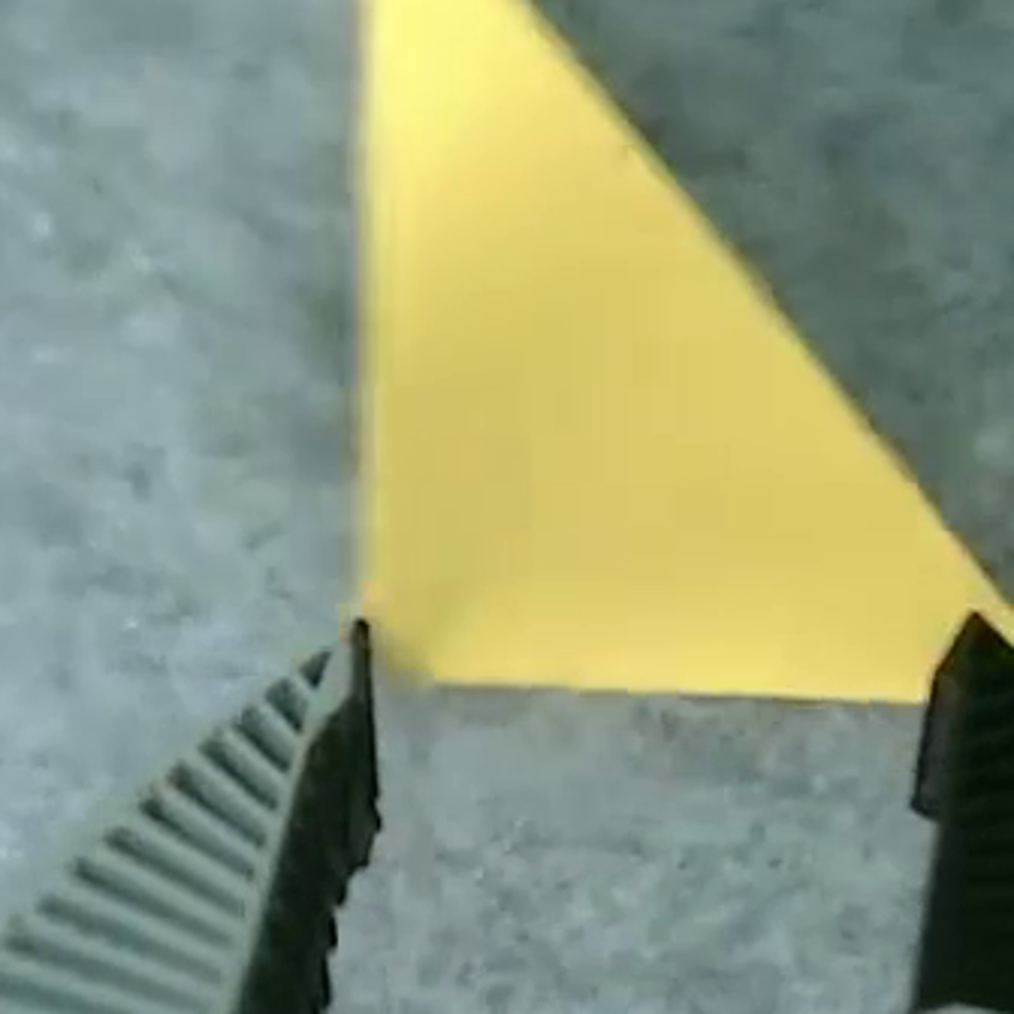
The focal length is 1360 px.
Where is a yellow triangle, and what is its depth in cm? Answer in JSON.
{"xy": [526, 285], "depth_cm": 11.3}
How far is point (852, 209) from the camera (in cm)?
11.4
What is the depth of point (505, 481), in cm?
12.1
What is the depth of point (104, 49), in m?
0.10
